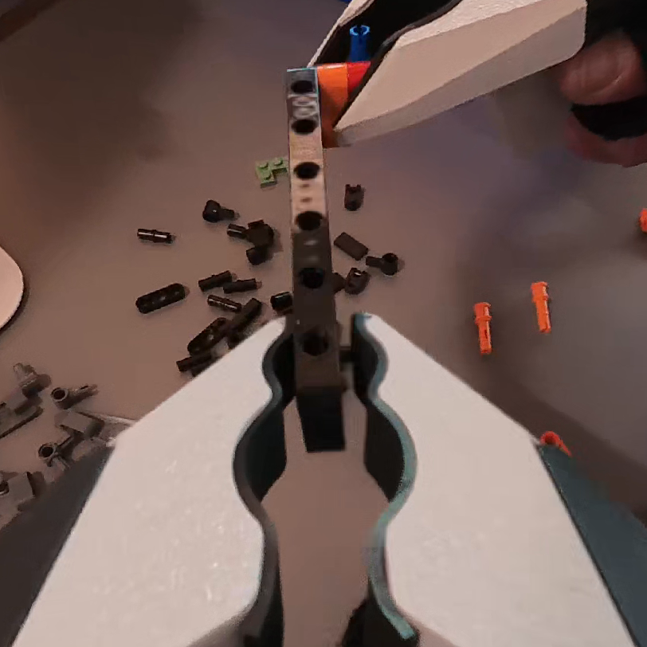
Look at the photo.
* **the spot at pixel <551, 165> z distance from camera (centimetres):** 35.5
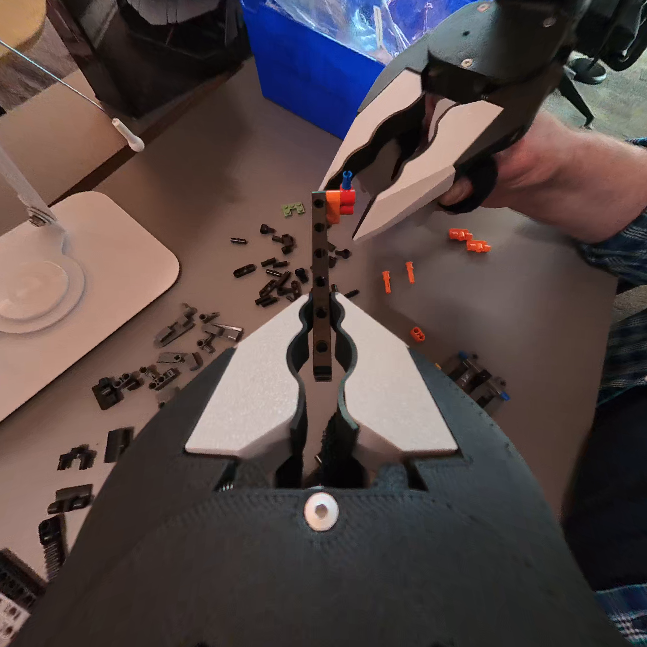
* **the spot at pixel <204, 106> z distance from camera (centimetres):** 37.6
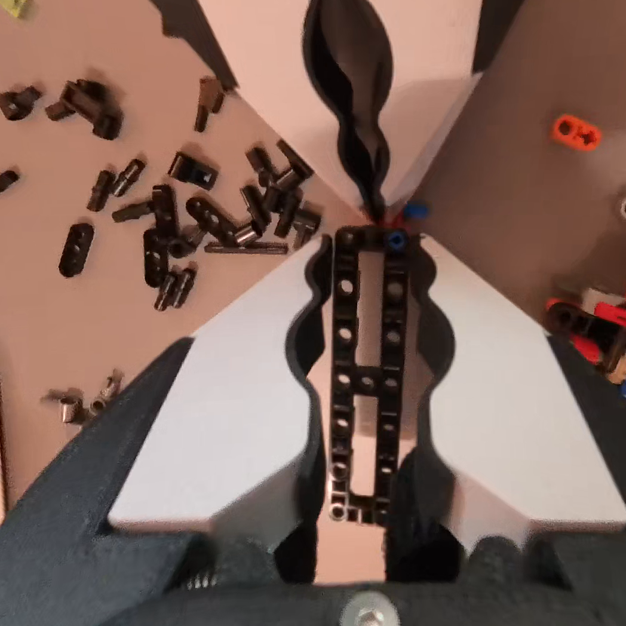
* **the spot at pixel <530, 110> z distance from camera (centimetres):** 15.1
